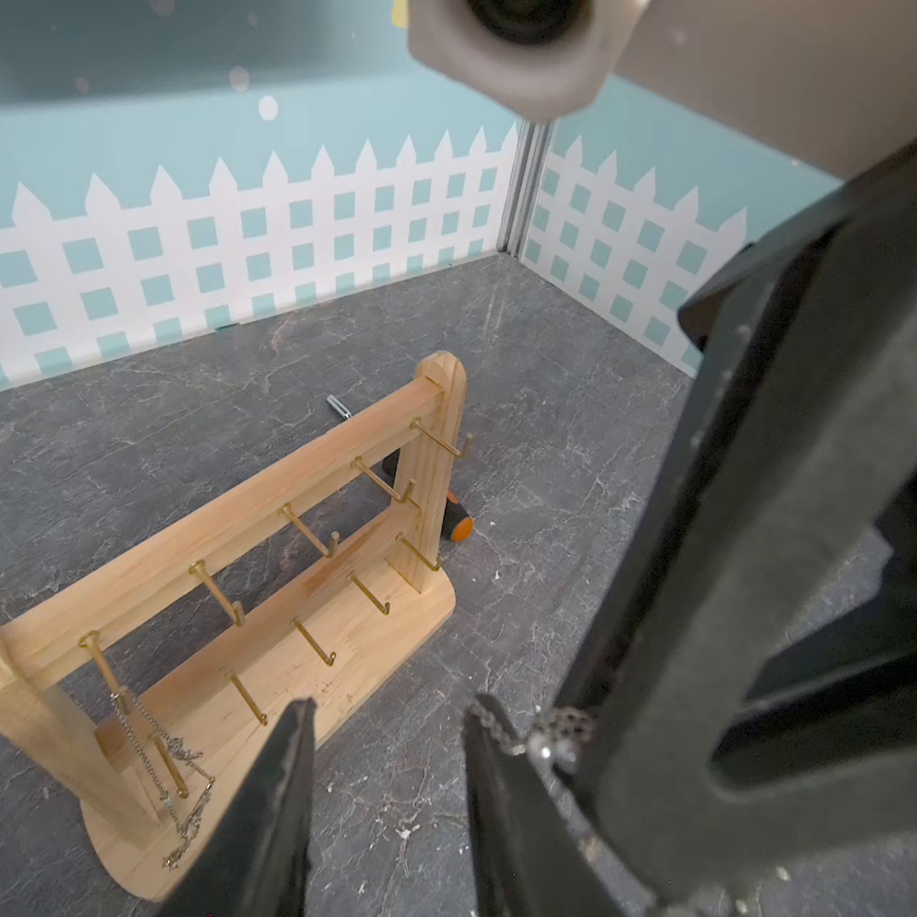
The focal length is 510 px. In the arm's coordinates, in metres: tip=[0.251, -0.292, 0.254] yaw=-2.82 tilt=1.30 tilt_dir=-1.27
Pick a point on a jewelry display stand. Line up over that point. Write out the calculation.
Jewelry display stand: pixel (252, 507)
Spot straight below the gripper: below the picture
Error right in the picture ≈ -0.051 m
Error up in the picture ≈ 0.098 m
Picture right, in the arm's axes = (cos(yaw), sin(yaw)) = (cos(-2.82), sin(-2.82)) = (-0.949, -0.316)
Picture up, in the arm's axes = (-sin(yaw), cos(yaw)) = (0.316, -0.949)
Move = error right × picture right + error up × picture up = -0.051 × (-0.949, -0.316) + 0.098 × (0.316, -0.949) = (0.079, -0.077) m
Target = tip + move = (0.251, -0.292) + (0.079, -0.077) = (0.330, -0.369) m
Length of the move = √(0.079² + (-0.077)²) = 0.110 m
Lined up to begin with (within 0.02 m)? 0.110 ≥ 0.02, so no
